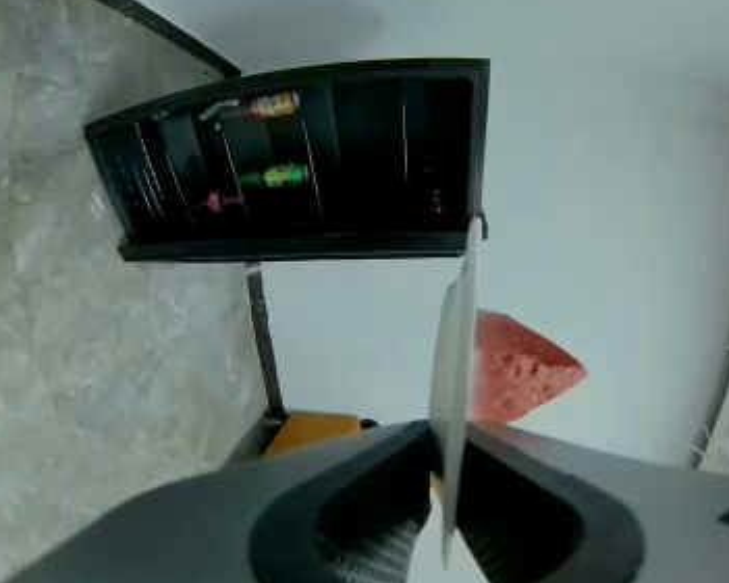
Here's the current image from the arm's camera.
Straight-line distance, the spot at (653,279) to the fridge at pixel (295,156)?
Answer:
153.5 centimeters.
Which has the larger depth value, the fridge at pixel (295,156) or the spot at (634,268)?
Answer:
The spot at (634,268).
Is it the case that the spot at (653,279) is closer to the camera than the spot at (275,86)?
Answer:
No.
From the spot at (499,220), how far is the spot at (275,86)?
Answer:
96.4 centimeters.
